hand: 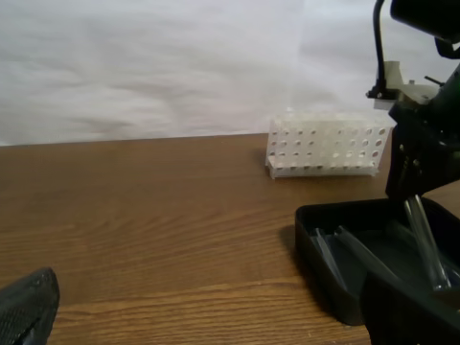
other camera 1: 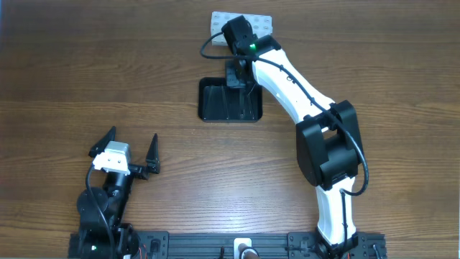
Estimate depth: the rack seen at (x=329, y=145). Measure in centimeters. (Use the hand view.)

About 49.6 cm.

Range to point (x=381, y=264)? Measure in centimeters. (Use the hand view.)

About 34.7 cm.

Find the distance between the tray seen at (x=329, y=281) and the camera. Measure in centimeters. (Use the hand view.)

About 29.0 cm.

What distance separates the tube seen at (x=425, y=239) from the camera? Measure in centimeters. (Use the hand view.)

About 33.2 cm.

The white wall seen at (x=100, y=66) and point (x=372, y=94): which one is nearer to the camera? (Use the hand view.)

Point (x=372, y=94).

